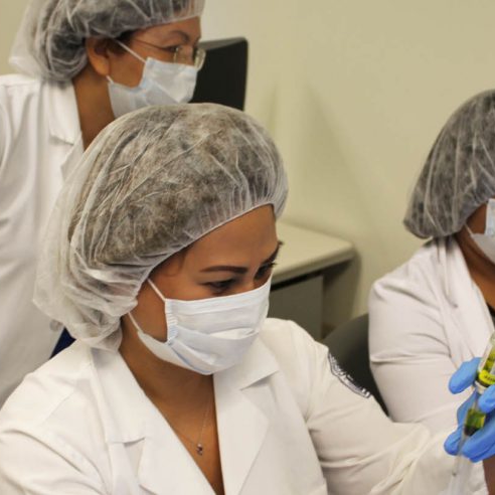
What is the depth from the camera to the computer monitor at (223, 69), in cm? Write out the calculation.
Edges: (240, 36), (240, 110)
True span across the line of sight ~ 20.3 cm
Span in the image = 110 - 36 = 74 px
Focal length ~ 850 px
Distance from the camera = focal length * true span / span in the image = 850 * 20.3 / 74 = 233.2 cm
